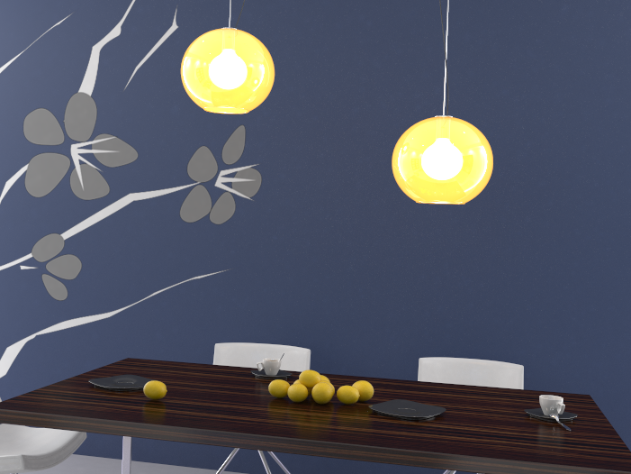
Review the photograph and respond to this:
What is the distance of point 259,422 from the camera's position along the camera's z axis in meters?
2.59

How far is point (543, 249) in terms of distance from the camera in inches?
169

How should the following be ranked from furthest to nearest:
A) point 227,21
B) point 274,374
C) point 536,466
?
point 227,21 → point 274,374 → point 536,466

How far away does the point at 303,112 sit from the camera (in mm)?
4538

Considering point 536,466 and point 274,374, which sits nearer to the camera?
point 536,466

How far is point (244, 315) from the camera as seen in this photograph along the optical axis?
4607 mm

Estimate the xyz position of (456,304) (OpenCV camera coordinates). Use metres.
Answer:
(0.77, 0.36, 4.37)

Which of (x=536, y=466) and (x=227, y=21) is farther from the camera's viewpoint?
(x=227, y=21)

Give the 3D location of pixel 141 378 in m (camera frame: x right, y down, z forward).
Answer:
(-0.69, 0.56, 3.15)

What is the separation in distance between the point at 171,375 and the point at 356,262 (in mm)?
1485

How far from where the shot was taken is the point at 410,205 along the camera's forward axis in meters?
4.42

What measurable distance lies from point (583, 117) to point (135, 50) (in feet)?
8.49

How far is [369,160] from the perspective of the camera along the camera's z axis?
14.7ft

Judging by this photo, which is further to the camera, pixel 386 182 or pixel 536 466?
pixel 386 182

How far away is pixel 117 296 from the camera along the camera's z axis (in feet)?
15.6

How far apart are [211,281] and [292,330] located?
21.7 inches

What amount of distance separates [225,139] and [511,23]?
5.61 feet

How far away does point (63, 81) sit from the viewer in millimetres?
4831

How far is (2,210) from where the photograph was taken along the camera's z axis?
4913 millimetres

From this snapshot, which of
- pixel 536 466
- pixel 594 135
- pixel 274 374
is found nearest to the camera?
pixel 536 466

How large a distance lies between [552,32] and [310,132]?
4.60 feet

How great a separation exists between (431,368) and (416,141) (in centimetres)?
158

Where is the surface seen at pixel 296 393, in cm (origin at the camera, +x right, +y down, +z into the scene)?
(-7, 56, 288)
